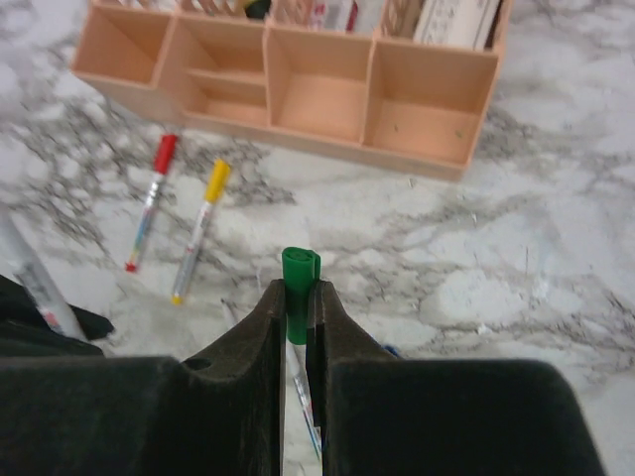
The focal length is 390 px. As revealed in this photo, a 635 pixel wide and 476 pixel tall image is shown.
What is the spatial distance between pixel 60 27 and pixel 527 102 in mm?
500

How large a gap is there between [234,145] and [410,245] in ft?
0.62

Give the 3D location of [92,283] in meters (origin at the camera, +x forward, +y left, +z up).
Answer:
(0.389, 0.228, -0.044)

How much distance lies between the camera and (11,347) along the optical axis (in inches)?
6.57

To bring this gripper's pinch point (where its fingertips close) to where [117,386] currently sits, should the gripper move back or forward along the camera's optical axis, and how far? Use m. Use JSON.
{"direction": "back", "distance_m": 0.116}

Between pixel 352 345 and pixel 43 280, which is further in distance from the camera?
pixel 43 280

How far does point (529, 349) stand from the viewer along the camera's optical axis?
0.983 ft

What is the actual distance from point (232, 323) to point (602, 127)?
0.35m

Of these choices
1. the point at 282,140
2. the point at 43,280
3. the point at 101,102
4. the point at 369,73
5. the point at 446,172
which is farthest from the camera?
the point at 101,102

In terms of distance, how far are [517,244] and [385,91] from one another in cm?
16.6

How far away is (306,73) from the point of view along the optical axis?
0.34 metres

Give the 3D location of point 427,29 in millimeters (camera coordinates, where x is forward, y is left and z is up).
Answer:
(307, -85, 167)

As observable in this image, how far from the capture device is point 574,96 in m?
0.32

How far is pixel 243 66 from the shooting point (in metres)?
0.35

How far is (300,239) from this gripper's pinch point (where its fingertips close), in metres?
0.20

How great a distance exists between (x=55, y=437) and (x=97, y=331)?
0.19 m

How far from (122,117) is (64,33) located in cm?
13.8

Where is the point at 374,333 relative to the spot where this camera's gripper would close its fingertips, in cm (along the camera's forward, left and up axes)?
(17.7, -5.3, -6.0)

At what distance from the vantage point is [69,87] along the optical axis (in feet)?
1.40

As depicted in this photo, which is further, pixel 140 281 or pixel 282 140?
pixel 140 281

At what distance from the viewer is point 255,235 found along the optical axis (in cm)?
35.8

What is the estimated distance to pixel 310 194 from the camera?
35.2 centimetres

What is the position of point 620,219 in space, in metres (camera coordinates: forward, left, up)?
(0.297, -0.232, 0.016)

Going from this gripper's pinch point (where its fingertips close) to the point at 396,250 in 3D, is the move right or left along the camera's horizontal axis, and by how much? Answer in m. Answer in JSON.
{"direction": "right", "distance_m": 0.072}

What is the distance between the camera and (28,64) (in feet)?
1.45

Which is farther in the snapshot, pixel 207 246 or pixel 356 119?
pixel 207 246

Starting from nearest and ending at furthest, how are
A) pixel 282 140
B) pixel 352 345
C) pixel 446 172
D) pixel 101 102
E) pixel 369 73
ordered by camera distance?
pixel 352 345 → pixel 369 73 → pixel 446 172 → pixel 282 140 → pixel 101 102
